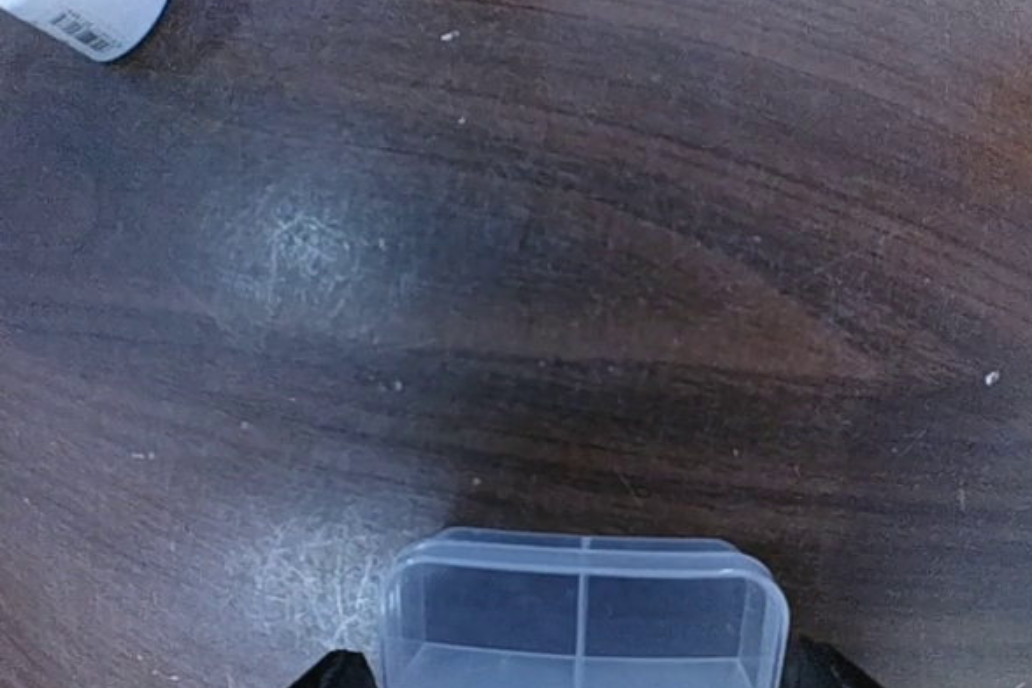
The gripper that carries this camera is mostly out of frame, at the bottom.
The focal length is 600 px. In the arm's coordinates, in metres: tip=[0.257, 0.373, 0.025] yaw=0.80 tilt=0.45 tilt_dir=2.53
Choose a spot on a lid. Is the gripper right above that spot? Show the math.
Lid: at (555, 662)
Going straight down, the gripper lands at: (580, 686)
Error right in the picture ≈ -0.005 m
Error up in the picture ≈ 0.004 m
Picture right, in the arm's axes = (cos(yaw), sin(yaw)) = (cos(0.80), sin(0.80)) = (0.697, 0.717)
Picture up, in the arm's axes = (-sin(yaw), cos(yaw)) = (-0.717, 0.697)
Move = error right * picture right + error up * picture up = -0.005 * (0.697, 0.717) + 0.004 * (-0.717, 0.697) = (-0.006, -0.001) m
Goal = tip + move = (0.257, 0.373) + (-0.006, -0.001) = (0.251, 0.372) m
Distance to move = sqrt((-0.006)^2 + (-0.001)^2) = 0.006 m
Lined up (within 0.02 m)? 0.006 < 0.02, so yes
